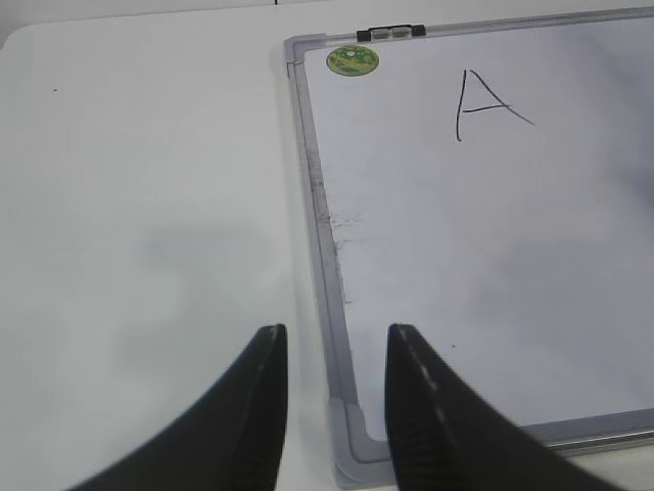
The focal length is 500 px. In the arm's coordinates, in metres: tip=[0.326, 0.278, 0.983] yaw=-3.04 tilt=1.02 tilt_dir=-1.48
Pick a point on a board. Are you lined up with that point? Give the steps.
Board: pixel (470, 235)
Spot straight below the gripper: below the picture
Offset right in the picture ≈ 0.108 m
Offset up in the picture ≈ 0.184 m
Picture right, in the arm's axes = (cos(yaw), sin(yaw)) = (cos(-3.04), sin(-3.04)) = (-0.995, -0.101)
Picture up, in the arm's axes = (-sin(yaw), cos(yaw)) = (0.101, -0.995)
Move = offset right × picture right + offset up × picture up = 0.108 × (-0.995, -0.101) + 0.184 × (0.101, -0.995) = (-0.089, -0.194) m
Target = tip + move = (0.326, 0.278) + (-0.089, -0.194) = (0.237, 0.084) m
Distance to move = √((-0.089)² + (-0.194)²) = 0.213 m
Lined up (within 0.02 m)? 0.213 ≥ 0.02, so no
